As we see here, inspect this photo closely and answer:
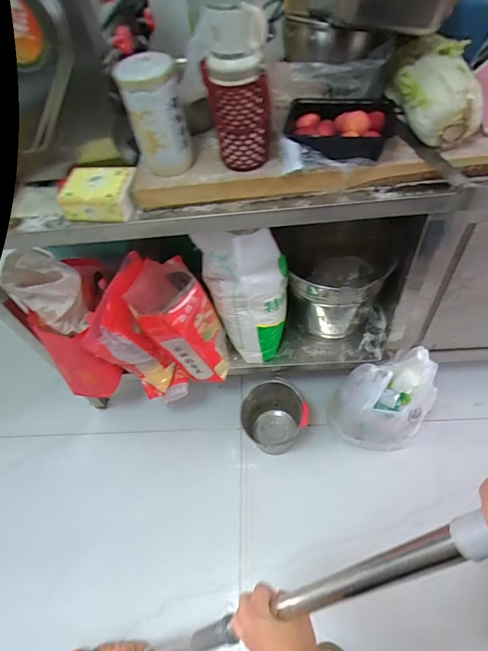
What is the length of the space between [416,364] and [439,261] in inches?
12.20

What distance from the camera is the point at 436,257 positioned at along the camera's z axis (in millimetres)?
862

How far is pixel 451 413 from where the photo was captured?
4.085 ft

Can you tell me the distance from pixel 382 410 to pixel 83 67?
3.232 feet

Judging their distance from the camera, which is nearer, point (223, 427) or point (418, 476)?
point (418, 476)

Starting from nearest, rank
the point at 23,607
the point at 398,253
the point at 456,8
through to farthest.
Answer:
the point at 456,8 → the point at 398,253 → the point at 23,607

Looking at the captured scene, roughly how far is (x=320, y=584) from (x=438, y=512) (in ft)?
3.122

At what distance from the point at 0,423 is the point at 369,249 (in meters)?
1.357

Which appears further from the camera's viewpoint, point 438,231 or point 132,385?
point 132,385

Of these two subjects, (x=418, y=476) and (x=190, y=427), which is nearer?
(x=418, y=476)

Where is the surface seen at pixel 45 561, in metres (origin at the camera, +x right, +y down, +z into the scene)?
(-0.632, 0.750, 1.222)

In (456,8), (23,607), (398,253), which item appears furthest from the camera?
(23,607)

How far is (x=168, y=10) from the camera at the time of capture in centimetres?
87.8

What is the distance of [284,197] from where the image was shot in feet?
2.301

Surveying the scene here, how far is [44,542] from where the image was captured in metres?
1.246

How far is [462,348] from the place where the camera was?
1.150 m

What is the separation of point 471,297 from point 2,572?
5.133ft

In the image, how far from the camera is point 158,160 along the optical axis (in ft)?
2.205

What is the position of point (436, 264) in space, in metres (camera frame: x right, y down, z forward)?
(0.444, -0.141, 0.885)

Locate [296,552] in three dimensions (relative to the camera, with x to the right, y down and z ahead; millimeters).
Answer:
(151, 651, 1100)

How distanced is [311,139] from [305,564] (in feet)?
3.543

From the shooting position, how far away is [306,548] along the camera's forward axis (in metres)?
1.105

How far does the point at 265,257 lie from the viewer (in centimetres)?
86.9
